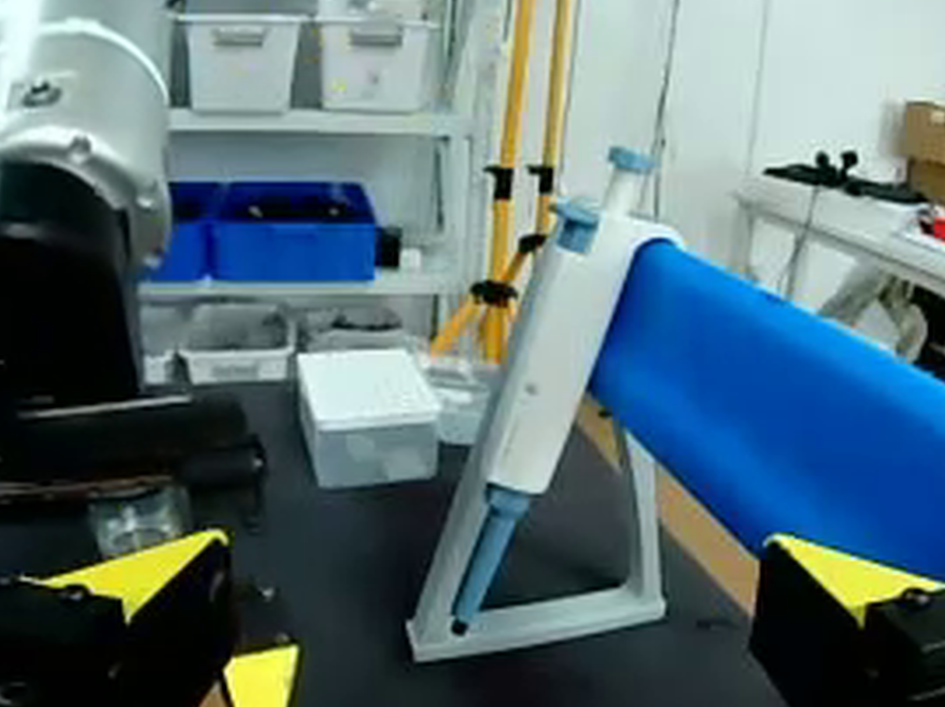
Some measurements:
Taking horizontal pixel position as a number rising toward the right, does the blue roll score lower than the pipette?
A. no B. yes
A.
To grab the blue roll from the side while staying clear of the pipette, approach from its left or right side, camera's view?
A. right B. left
A.
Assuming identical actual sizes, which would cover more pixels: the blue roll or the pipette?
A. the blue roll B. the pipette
A.
